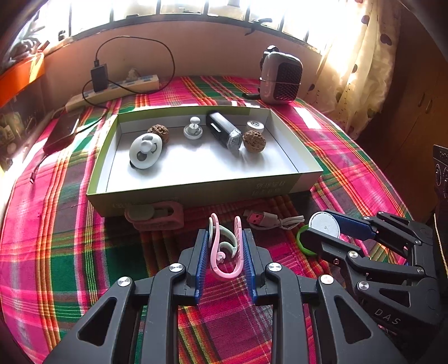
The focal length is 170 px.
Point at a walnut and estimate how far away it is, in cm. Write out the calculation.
Position in the image: (254, 142)
Edge pixels: (254, 130), (254, 152)
Size in the image = 152 - 130 = 22 px
Actual size ≈ 2.9 cm
Depth = focal length * actual size / size in the image = 170 * 2.9 / 22 = 22.4 cm
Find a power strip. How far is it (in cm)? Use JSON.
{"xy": [145, 84], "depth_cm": 32.2}
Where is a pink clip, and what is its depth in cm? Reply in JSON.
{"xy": [215, 257], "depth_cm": 10.3}
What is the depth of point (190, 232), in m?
0.147
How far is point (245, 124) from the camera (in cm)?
26.7
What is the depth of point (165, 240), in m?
0.138
